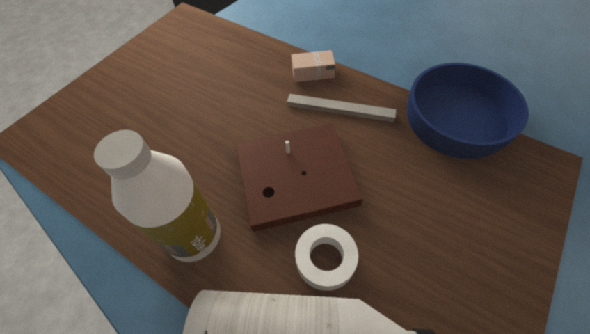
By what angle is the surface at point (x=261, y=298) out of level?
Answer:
54°
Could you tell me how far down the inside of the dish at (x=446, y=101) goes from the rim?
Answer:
1.2 inches
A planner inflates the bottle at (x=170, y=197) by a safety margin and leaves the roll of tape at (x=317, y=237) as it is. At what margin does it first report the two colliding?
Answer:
3.2 inches
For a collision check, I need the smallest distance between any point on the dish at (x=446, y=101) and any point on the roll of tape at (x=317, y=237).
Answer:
6.0 inches
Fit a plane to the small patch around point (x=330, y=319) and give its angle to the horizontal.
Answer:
25°
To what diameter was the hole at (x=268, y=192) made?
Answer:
0.5 inches
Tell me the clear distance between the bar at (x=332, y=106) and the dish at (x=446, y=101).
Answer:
0.5 inches
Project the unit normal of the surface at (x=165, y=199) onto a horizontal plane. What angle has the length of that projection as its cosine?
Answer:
26°
